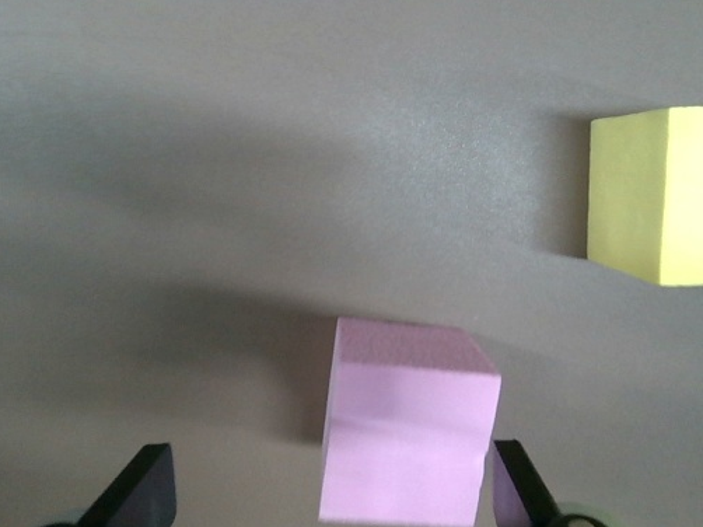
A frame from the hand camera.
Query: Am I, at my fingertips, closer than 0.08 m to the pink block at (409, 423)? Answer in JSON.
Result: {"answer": true}
